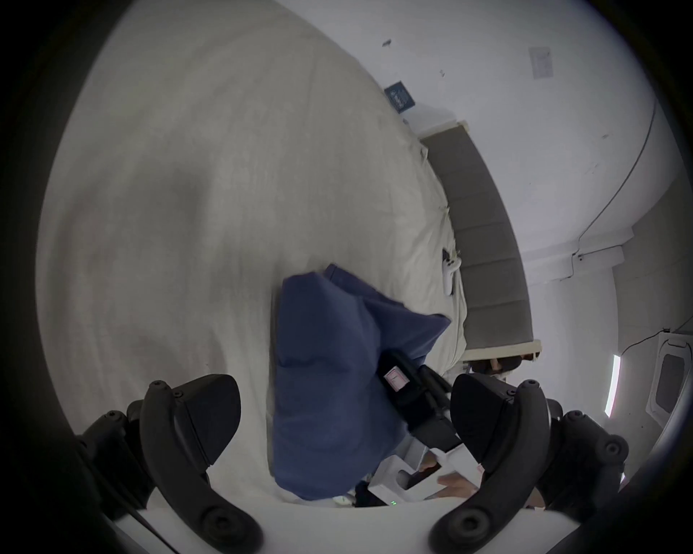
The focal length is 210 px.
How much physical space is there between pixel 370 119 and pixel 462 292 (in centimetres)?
65.1

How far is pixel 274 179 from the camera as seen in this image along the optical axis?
150 millimetres

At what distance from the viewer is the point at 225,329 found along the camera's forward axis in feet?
0.342

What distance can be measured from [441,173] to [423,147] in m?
0.159

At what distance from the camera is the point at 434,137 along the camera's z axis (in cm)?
88.7

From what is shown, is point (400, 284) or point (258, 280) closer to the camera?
point (258, 280)

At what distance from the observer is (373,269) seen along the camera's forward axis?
0.848 feet

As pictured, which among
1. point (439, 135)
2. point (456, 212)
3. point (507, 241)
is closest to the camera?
point (507, 241)

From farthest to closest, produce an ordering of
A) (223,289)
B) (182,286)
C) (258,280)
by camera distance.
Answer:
(258,280) > (223,289) > (182,286)

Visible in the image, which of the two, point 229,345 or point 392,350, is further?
point 392,350

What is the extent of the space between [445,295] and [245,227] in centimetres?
60.0

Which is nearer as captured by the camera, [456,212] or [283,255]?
[283,255]

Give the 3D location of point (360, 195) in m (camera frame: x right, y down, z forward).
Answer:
(0.018, -0.111, 0.263)

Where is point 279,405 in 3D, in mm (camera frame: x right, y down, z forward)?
(-46, 87, 116)

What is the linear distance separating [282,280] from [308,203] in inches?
3.15

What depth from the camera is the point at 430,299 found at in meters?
0.448

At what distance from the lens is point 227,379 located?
2.97 inches

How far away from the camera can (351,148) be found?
0.888ft

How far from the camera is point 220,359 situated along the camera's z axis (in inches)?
3.84

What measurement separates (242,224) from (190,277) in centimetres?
5.0

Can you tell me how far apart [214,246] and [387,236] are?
252 millimetres

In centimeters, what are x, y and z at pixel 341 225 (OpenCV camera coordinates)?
(-0.6, -5.6, 21.7)

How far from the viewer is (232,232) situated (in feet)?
0.383
